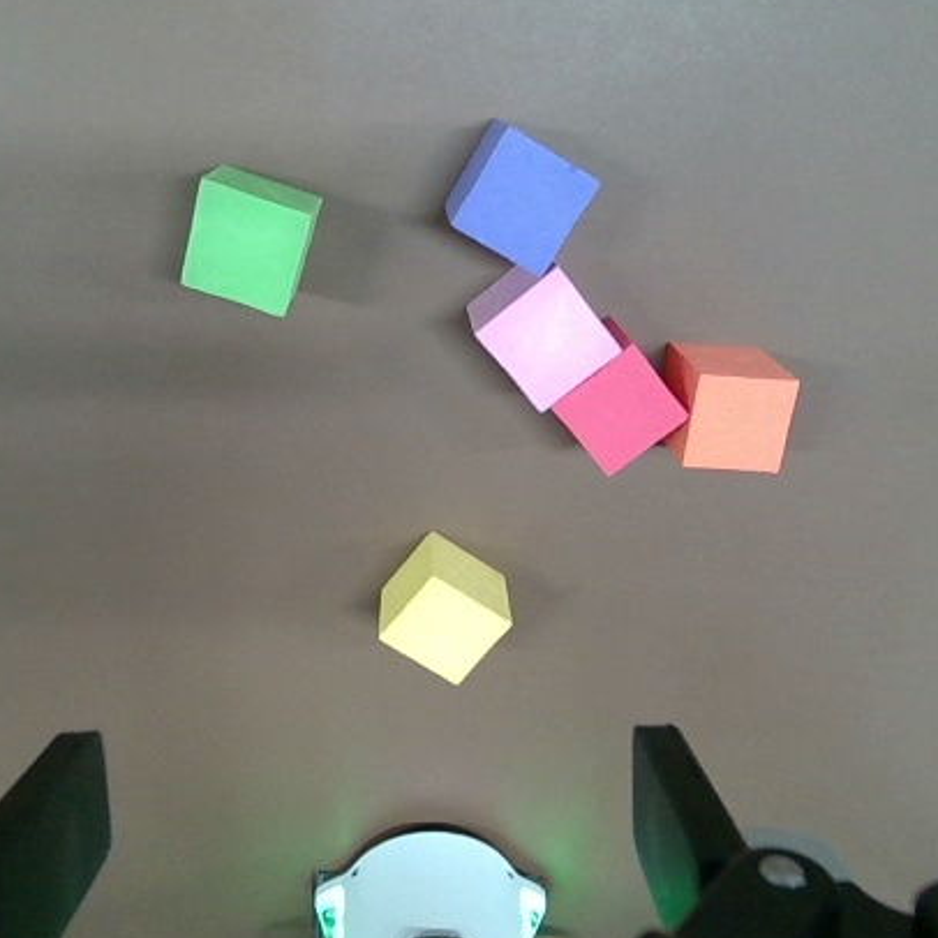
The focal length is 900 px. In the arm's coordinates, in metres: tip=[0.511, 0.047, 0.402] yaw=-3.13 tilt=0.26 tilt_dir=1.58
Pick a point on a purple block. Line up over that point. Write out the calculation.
Purple block: pixel (520, 195)
Spot straight below the gripper: (404, 270)
Gap right in the picture ≈ 0.064 m
Gap up in the picture ≈ 0.052 m
Picture right, in the arm's axes = (cos(yaw), sin(yaw)) = (cos(-3.13), sin(-3.13)) = (-1.000, -0.012)
Picture up, in the arm's axes = (-sin(yaw), cos(yaw)) = (0.012, -1.000)
Move = gap right · picture right + gap up · picture up = 0.064 · (-1.000, -0.012) + 0.052 · (0.012, -1.000) = (-0.063, -0.053) m
New position = tip + move = (0.511, 0.047) + (-0.063, -0.053) = (0.448, -0.006) m
Distance to move = √((-0.063)² + (-0.053)²) = 0.082 m
Already lined up (within 0.02 m)? 0.082 ≥ 0.02, so no
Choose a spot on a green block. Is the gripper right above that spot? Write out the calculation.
Green block: pixel (252, 222)
Spot straight below the gripper: (404, 270)
Gap right in the picture ≈ -0.078 m
Gap up in the picture ≈ 0.040 m
Picture right, in the arm's axes = (cos(yaw), sin(yaw)) = (cos(-3.13), sin(-3.13)) = (-1.000, -0.012)
Picture up, in the arm's axes = (-sin(yaw), cos(yaw)) = (0.012, -1.000)
Move = gap right · picture right + gap up · picture up = -0.078 · (-1.000, -0.012) + 0.040 · (0.012, -1.000) = (0.078, -0.039) m
New position = tip + move = (0.511, 0.047) + (0.078, -0.039) = (0.589, 0.008) m
Distance to move = √(0.078² + (-0.039)²) = 0.087 m
Lined up (within 0.02 m)? 0.087 ≥ 0.02, so no
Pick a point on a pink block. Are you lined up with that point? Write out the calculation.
Pink block: pixel (541, 331)
Spot straight below the gripper: (404, 270)
Gap right in the picture ≈ 0.077 m
Gap up in the picture ≈ -0.023 m
Picture right, in the arm's axes = (cos(yaw), sin(yaw)) = (cos(-3.13), sin(-3.13)) = (-1.000, -0.012)
Picture up, in the arm's axes = (-sin(yaw), cos(yaw)) = (0.012, -1.000)
Move = gap right · picture right + gap up · picture up = 0.077 · (-1.000, -0.012) + (-0.023) · (0.012, -1.000) = (-0.077, 0.022) m
New position = tip + move = (0.511, 0.047) + (-0.077, 0.022) = (0.434, 0.069) m
Distance to move = √((-0.077)² + 0.022²) = 0.080 m
Lined up (within 0.02 m)? 0.080 ≥ 0.02, so no
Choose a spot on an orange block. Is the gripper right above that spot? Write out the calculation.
Orange block: pixel (735, 389)
Spot straight below the gripper: (404, 270)
Gap right in the picture ≈ 0.190 m
Gap up in the picture ≈ -0.059 m
Picture right, in the arm's axes = (cos(yaw), sin(yaw)) = (cos(-3.13), sin(-3.13)) = (-1.000, -0.012)
Picture up, in the arm's axes = (-sin(yaw), cos(yaw)) = (0.012, -1.000)
Move = gap right · picture right + gap up · picture up = 0.190 · (-1.000, -0.012) + (-0.059) · (0.012, -1.000) = (-0.191, 0.057) m
New position = tip + move = (0.511, 0.047) + (-0.191, 0.057) = (0.320, 0.104) m
Distance to move = √((-0.191)² + 0.057²) = 0.199 m
Lined up (within 0.02 m)? 0.199 ≥ 0.02, so no
